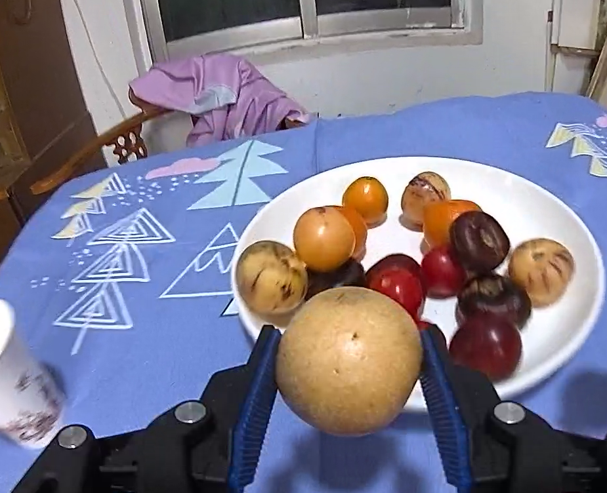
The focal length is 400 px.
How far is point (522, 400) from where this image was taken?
0.632 feet

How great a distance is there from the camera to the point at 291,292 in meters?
0.230

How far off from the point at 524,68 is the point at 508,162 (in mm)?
1161

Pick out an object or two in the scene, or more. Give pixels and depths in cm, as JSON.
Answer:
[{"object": "purple cloth", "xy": [217, 101], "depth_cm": 95.7}, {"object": "white plate", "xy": [558, 206], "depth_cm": 27.2}, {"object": "round tan fruit", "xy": [348, 360], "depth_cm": 9.8}]

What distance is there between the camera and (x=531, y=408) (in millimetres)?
187

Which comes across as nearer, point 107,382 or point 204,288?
point 107,382

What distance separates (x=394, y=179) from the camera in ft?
1.174

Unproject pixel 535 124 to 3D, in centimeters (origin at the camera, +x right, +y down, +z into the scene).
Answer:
(30.5, -16.3, 45.6)

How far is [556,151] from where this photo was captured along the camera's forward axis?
404 millimetres

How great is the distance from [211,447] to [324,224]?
7.19 inches

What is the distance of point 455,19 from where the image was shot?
122.5cm

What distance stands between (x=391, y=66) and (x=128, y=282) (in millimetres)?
1179

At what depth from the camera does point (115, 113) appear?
1248 mm

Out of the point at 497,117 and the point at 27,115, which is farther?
the point at 27,115

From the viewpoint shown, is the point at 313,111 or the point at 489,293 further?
the point at 313,111

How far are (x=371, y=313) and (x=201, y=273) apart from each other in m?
0.244

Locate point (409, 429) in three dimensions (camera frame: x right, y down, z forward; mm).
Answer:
(55, 99, 196)

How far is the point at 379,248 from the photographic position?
0.309 metres
